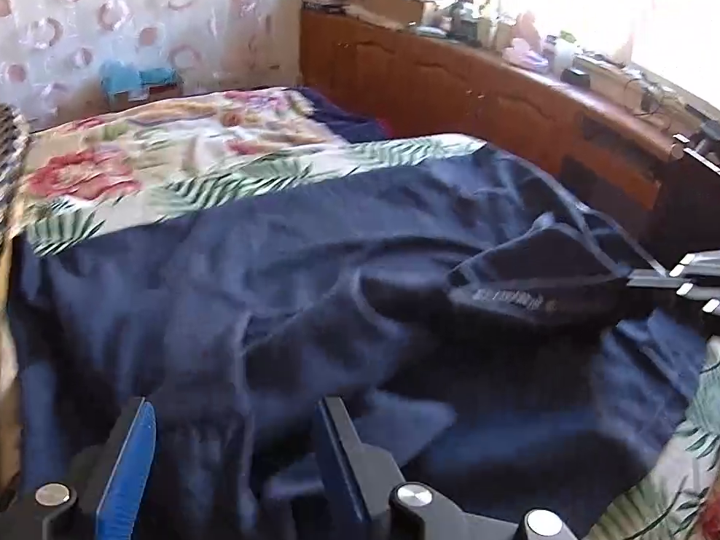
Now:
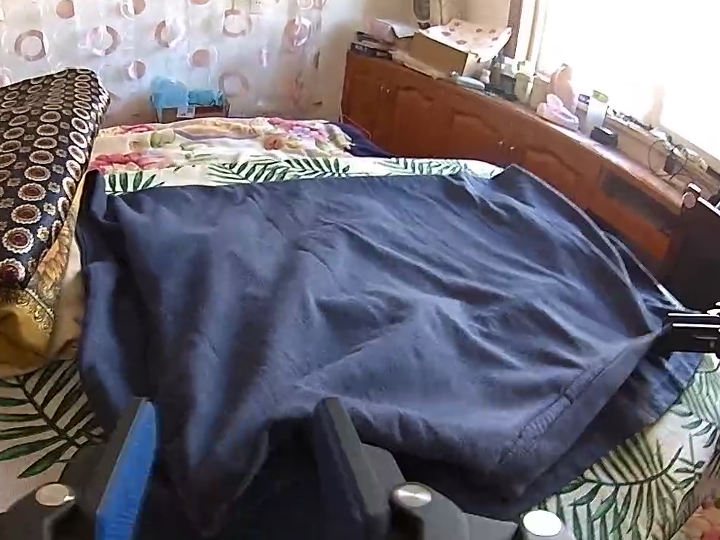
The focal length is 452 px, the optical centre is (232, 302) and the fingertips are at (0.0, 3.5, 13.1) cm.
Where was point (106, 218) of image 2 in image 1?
[38, 295]
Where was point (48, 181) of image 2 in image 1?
out of view
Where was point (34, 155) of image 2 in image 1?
out of view
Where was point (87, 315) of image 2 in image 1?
[27, 439]
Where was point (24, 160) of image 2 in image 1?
out of view
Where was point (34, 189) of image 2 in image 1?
out of view
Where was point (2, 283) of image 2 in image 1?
out of view
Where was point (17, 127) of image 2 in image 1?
out of view
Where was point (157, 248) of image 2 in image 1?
[98, 320]
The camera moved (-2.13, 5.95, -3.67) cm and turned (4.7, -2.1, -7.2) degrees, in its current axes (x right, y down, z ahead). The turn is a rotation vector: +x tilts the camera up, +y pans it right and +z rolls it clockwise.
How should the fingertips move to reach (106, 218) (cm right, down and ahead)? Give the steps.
In image 1: (38, 295)
Lens distortion: small
Corrected for the turn = (38, 295) rotated by (-4.7, 2.1, 7.2) degrees = (57, 309)
Disparity in y = 309 - 218 = 91 px
Pixels from centre = 309 - 302 = 7 px
Depth = (focal length * move down - pixels from centre * move ahead) / disparity = (452 * 5.95 - 7 * (-3.67)) / 91 = (2689.4 - (-25.69)) / 91 = 2715.09 / 91 = 29.8 cm
Right of the camera: about -8.7 cm
Down from the camera: about -5.8 cm
Offset = (right, down, depth) - fingertips = (-8.7, -5.8, 29.8) - (0.0, 3.5, 13.1) = (-8.7, -9.3, 16.7) cm
Between the fingers? no
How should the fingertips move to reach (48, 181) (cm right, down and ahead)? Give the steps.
In image 1: out of view, so can't triangulate
Depth by eye: about 21.8 cm
Right of the camera: about -9.7 cm
Down from the camera: about -6.4 cm
Offset = (right, down, depth) - fingertips = (-9.7, -6.4, 21.8) - (0.0, 3.5, 13.1) = (-9.7, -9.9, 8.7) cm
Between the fingers? no
